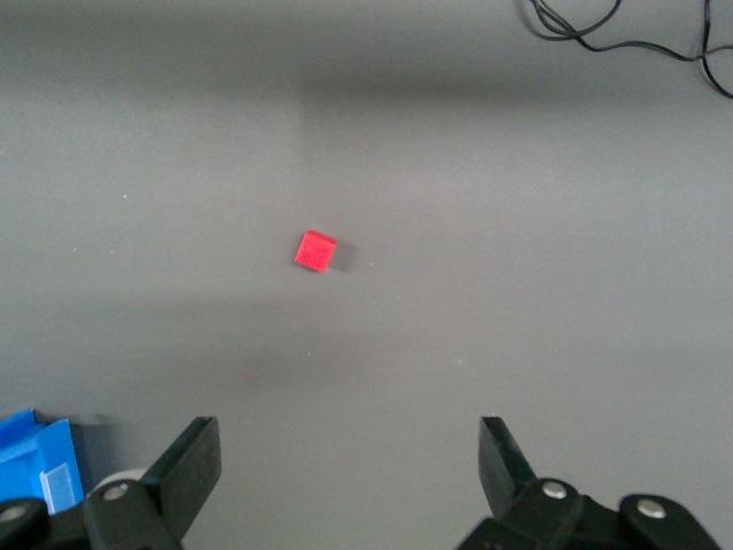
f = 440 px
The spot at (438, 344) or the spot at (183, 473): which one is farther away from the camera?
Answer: spot at (438, 344)
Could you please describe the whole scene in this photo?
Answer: The view looks onto a plain grey surface with a small red block lying on it. Two black gripper fingers reach in from the bottom edge, with a blue object bearing a pale patch at the lower left. A dark cable curls across the upper right corner.
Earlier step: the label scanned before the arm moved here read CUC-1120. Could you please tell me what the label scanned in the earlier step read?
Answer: The scanned label read CUC-1120.
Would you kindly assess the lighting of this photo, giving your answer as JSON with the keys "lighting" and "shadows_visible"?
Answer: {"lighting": "soft and somewhat dim", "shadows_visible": true}
